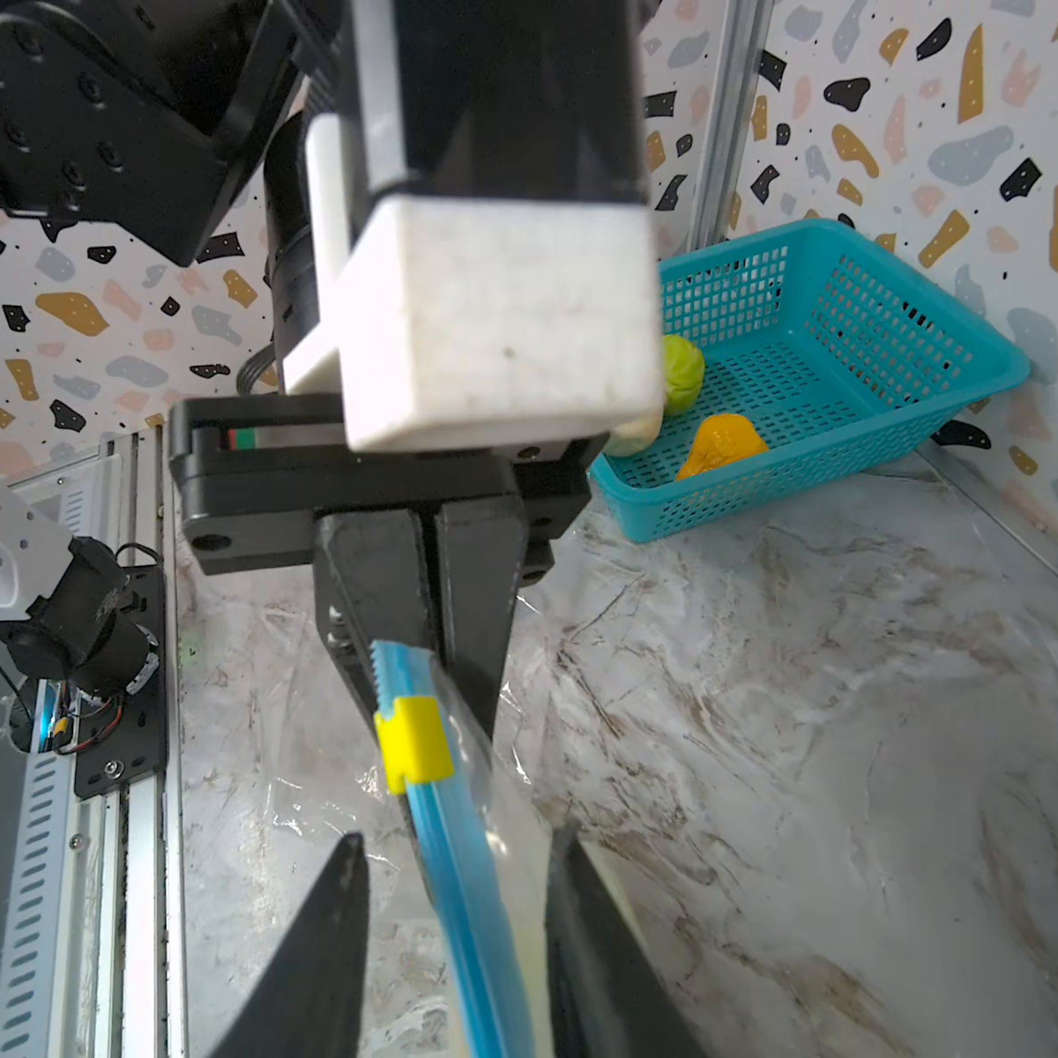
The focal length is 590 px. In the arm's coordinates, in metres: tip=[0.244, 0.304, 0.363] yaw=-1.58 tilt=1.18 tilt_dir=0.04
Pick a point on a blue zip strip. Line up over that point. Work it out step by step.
Blue zip strip: pixel (449, 880)
Spot straight below the gripper: (524, 1016)
Gap right in the picture ≈ -0.003 m
Gap up in the picture ≈ 0.000 m
Picture right, in the arm's axes = (cos(yaw), sin(yaw)) = (cos(-1.58), sin(-1.58)) = (-0.009, -1.000)
Picture up, in the arm's axes = (-sin(yaw), cos(yaw)) = (1.000, -0.009)
Move = gap right × picture right + gap up × picture up = -0.003 × (-0.009, -1.000) + 0.000 × (1.000, -0.009) = (0.000, 0.003) m
Goal = tip + move = (0.244, 0.304) + (0.000, 0.003) = (0.244, 0.307) m
Distance to move = √(0.000² + 0.003²) = 0.003 m
Lined up before moving (within 0.02 m)? 0.003 < 0.02, so yes
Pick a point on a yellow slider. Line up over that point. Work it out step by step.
Yellow slider: pixel (413, 741)
Spot straight below the gripper: (524, 1016)
Gap right in the picture ≈ -0.009 m
Gap up in the picture ≈ 0.019 m
Picture right, in the arm's axes = (cos(yaw), sin(yaw)) = (cos(-1.58), sin(-1.58)) = (-0.009, -1.000)
Picture up, in the arm's axes = (-sin(yaw), cos(yaw)) = (1.000, -0.009)
Move = gap right × picture right + gap up × picture up = -0.009 × (-0.009, -1.000) + 0.019 × (1.000, -0.009) = (0.019, 0.009) m
Goal = tip + move = (0.244, 0.304) + (0.019, 0.009) = (0.263, 0.313) m
Distance to move = √(0.019² + 0.009²) = 0.021 m
Lined up before moving (within 0.02 m)? 0.021 ≥ 0.02, so no
